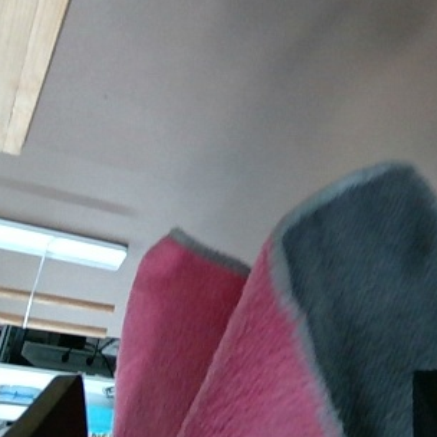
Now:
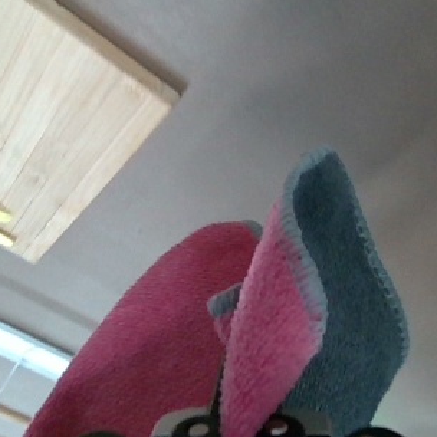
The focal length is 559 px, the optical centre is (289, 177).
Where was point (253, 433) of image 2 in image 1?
on the gripper
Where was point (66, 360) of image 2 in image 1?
[85, 241]
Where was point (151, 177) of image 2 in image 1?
[94, 34]
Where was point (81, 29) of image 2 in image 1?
out of view
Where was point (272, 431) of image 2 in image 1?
on the gripper
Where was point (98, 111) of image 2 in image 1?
out of view
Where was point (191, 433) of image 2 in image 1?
on the gripper
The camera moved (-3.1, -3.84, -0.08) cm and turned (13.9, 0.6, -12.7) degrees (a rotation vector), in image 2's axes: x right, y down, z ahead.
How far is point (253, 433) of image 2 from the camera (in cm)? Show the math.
In image 1: it moves with the camera, so can't triangulate
Depth by eye ≈ 11.5 cm
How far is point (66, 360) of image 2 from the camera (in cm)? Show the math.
In image 1: (85, 241)
Lens distortion: small
Without the rotation = (85, 241) rotated by (-13.9, -0.6, 12.7) degrees = (43, 333)
Shift in y = 333 - 360 = -27 px
Pixels from centre = 333 - 177 = 156 px
Depth = (focal length * move down - pixels from centre * move ahead) / shift = (559 * (-3.84) - 156 * (-0.08)) / (-27) = (-2146.56 - (-12.48)) / (-27) = -2134.08 / (-27) = 79.0 cm
